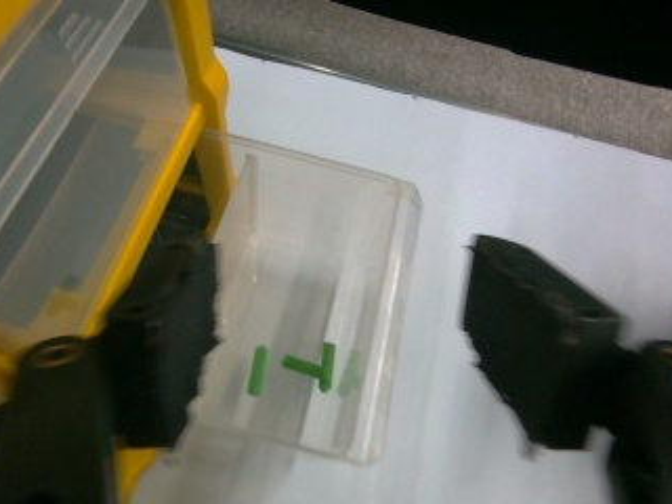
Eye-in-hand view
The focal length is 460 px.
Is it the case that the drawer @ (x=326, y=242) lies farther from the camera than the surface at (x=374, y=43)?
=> no
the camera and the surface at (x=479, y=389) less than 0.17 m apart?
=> no
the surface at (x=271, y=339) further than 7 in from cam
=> yes
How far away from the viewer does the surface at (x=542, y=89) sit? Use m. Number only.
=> 1.274
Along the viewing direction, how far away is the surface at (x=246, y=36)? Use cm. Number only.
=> 121.2
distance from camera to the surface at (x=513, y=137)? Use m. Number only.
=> 0.361
